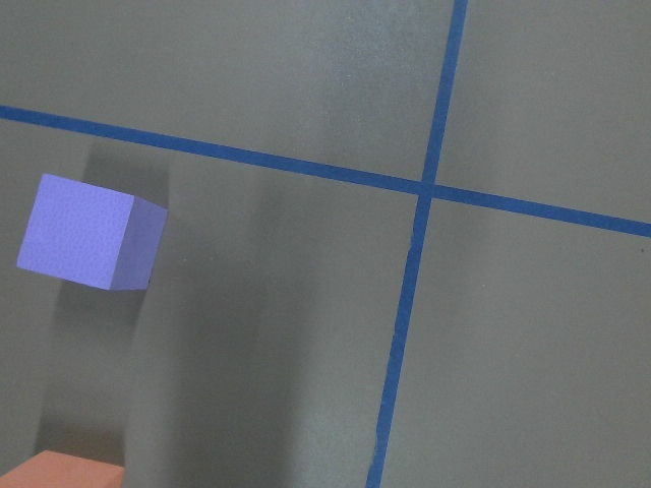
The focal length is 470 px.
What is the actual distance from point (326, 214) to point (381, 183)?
47 mm

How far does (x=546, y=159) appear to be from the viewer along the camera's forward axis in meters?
0.35

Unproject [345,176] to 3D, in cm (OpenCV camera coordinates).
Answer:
(1.5, -4.9, 34.8)

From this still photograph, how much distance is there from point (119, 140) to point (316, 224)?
0.527ft

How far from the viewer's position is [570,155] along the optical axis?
346mm

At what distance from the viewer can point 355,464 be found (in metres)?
0.34

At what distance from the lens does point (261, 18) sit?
0.36m

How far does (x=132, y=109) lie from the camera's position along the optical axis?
13.88 inches

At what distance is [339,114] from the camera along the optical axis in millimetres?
351

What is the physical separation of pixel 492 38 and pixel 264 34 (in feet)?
0.56

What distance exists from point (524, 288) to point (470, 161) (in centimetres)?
10.1

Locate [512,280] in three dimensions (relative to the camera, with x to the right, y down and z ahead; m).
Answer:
(0.136, 0.028, 0.341)

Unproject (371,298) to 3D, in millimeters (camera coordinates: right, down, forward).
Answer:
(34, 41, 342)

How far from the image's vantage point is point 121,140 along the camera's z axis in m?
0.35

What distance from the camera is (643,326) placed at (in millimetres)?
338

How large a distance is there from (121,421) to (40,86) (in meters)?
0.26

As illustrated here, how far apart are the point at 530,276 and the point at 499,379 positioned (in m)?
0.08

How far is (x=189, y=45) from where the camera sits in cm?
35.5
